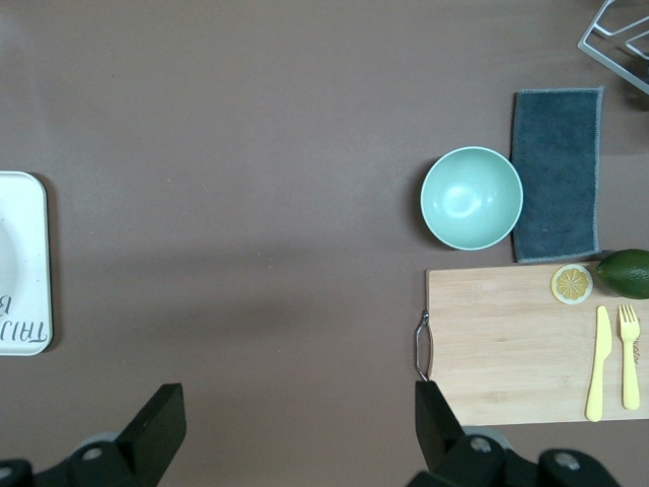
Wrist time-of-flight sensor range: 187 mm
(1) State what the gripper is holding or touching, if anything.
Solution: The gripper doesn't appear to be holding anything.
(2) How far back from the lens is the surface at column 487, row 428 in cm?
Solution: 57.8 centimetres.
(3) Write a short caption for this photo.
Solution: A robot gripper hovers over a brown tabletop set with a mint bowl, a dark cloth, and a cutting board with fruit and yellow cutlery.
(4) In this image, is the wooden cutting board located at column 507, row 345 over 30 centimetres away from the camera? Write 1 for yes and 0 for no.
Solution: 1
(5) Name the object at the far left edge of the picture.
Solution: White tray with lettering
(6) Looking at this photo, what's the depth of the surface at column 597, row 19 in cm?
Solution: 53.1 centimetres.
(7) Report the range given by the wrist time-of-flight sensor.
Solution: 187 mm
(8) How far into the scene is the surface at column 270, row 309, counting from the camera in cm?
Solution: 57.1 centimetres.
